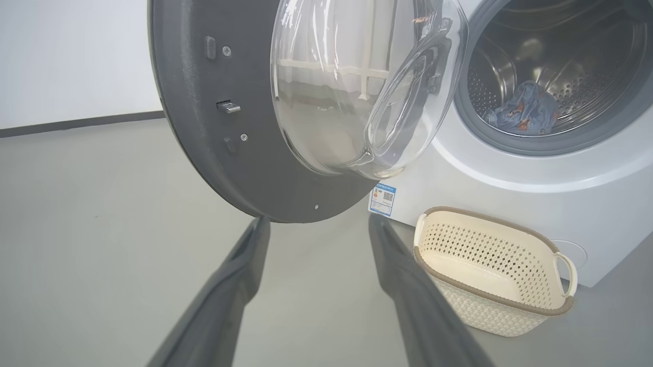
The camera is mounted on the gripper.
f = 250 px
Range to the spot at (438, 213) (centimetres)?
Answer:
Roughly 58.8 centimetres.
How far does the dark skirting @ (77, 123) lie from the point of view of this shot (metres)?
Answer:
It's about 1.341 metres away.
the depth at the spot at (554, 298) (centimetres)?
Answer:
The spot at (554, 298) sits about 44.1 centimetres away.
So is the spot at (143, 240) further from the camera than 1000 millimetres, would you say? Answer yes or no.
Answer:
no
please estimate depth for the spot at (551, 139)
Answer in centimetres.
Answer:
Depth: 46.5 centimetres.
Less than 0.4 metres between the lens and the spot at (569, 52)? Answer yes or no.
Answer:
no
